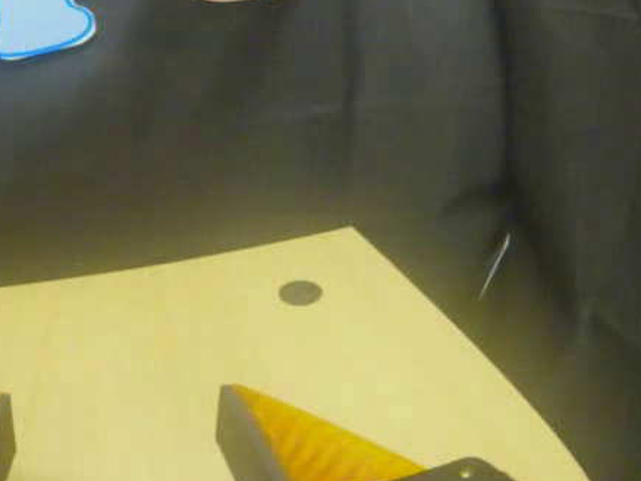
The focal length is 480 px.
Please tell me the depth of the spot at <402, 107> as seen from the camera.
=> About 25 inches.
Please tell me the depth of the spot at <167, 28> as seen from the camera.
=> About 20 inches.
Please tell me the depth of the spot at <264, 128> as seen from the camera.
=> About 24 inches.
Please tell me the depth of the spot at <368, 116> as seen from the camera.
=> About 25 inches.
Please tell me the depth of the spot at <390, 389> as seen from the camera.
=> About 18 inches.
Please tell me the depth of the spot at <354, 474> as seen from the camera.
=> About 4 inches.
